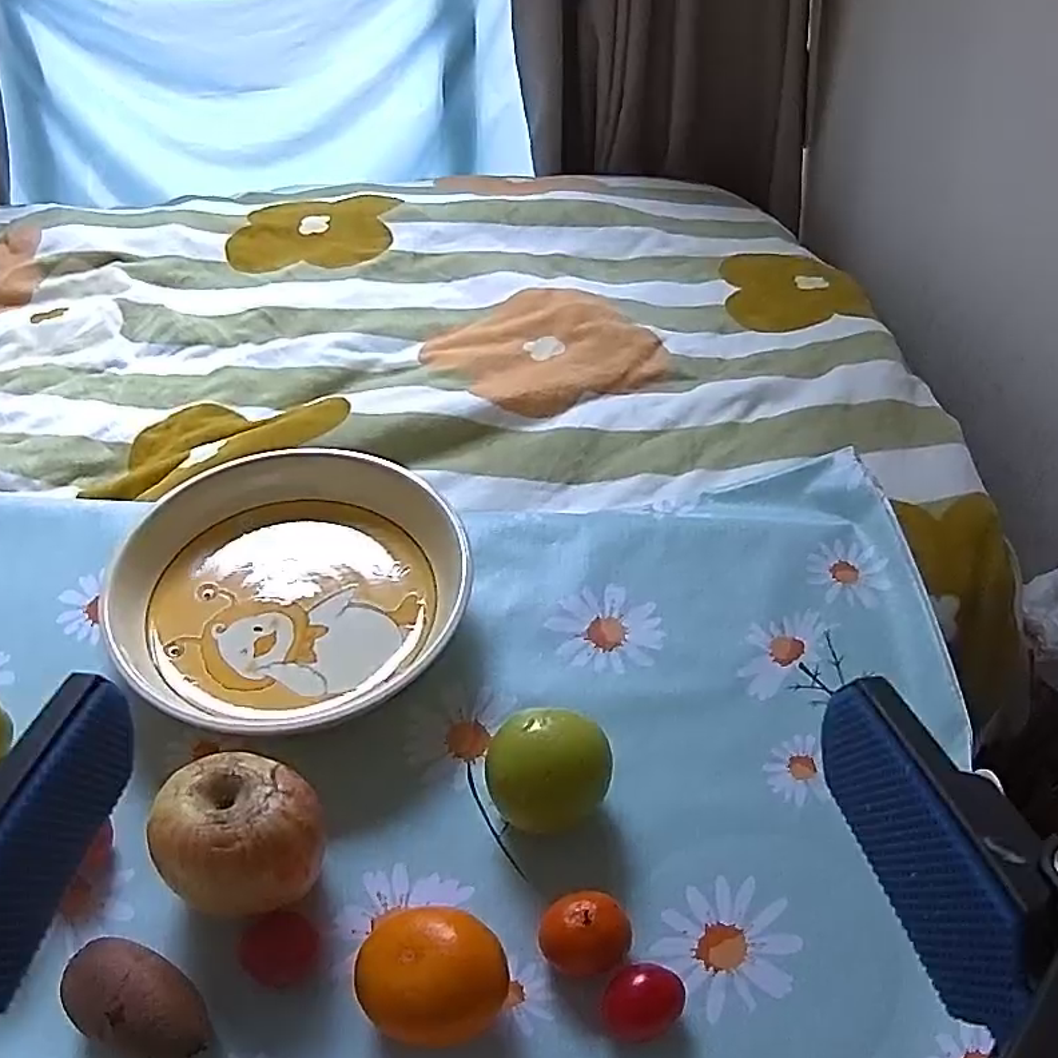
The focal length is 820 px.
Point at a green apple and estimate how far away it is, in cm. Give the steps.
Location: (547, 763)
Edges: (485, 770), (611, 770)
Span in pixels = 611 - 485 = 126 px
True span: about 5.2 cm
Depth = focal length * true span / span in pixels = 820 * 5.2 / 126 = 33.8 cm
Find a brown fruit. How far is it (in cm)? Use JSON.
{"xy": [123, 991], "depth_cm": 23.8}
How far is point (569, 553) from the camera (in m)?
0.468
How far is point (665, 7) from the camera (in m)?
1.311
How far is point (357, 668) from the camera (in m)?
0.397
